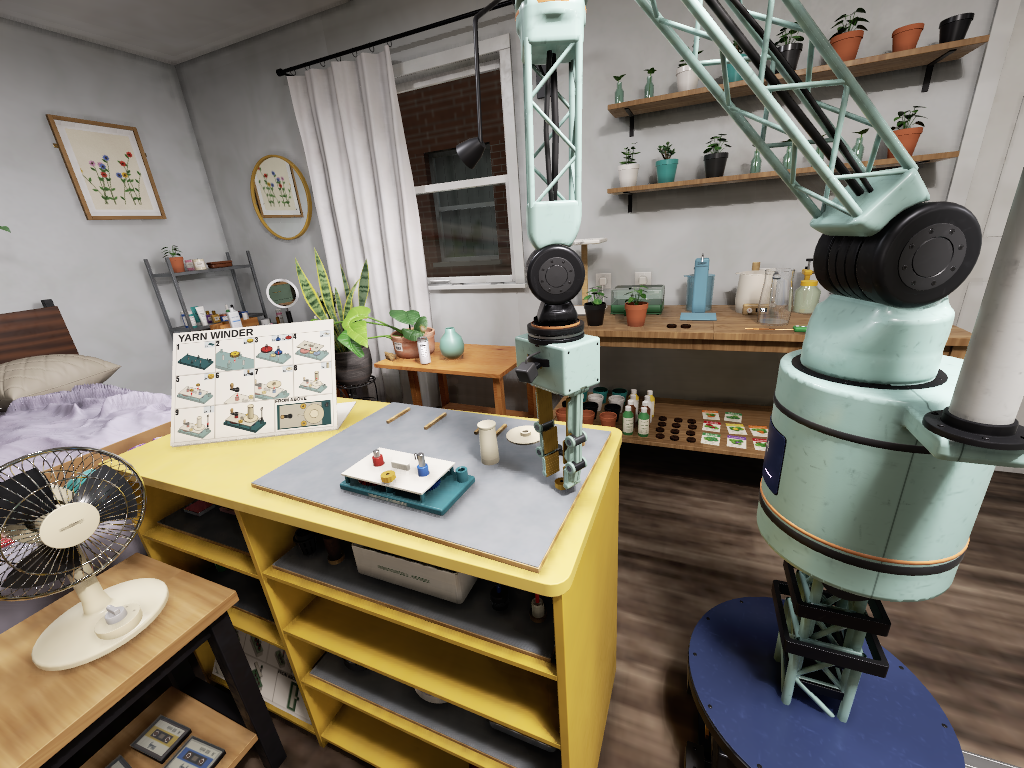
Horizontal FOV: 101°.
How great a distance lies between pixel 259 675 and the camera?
122.3 cm

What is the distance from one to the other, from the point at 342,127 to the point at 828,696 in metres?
3.13

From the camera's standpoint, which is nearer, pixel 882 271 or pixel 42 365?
pixel 882 271

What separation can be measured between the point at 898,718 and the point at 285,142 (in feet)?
12.45

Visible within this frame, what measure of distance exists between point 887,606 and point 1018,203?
153.0cm

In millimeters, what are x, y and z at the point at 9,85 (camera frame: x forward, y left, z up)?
(2265, 2696, 1601)

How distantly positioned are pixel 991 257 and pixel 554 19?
2317mm

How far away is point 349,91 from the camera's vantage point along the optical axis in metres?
2.40

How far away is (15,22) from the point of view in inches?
89.31

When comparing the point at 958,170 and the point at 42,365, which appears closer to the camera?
the point at 958,170

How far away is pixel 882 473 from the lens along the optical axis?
0.61 metres

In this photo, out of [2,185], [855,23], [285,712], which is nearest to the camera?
[285,712]

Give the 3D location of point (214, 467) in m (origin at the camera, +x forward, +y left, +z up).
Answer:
(0.966, 0.681, -0.191)

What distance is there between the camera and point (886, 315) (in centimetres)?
59.7

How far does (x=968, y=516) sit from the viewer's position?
0.61 m

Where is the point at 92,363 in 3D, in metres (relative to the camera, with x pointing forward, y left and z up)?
(2.236, 2.222, 0.109)

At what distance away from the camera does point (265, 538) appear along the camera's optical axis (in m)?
0.92

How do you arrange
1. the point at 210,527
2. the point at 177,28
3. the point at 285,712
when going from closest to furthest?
the point at 210,527 → the point at 285,712 → the point at 177,28

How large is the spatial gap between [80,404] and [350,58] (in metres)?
2.26

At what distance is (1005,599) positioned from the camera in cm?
138.6

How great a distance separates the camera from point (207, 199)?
3.21 meters

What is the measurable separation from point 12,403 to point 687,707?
283.6 cm

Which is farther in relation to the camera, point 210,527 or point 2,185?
point 2,185
